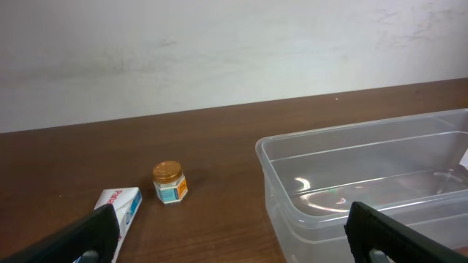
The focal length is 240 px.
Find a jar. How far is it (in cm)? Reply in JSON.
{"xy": [170, 182], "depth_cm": 31.8}
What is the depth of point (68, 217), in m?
0.33
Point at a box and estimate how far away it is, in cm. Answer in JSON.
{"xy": [382, 163], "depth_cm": 33.4}
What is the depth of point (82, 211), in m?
0.33
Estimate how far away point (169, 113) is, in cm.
61.5
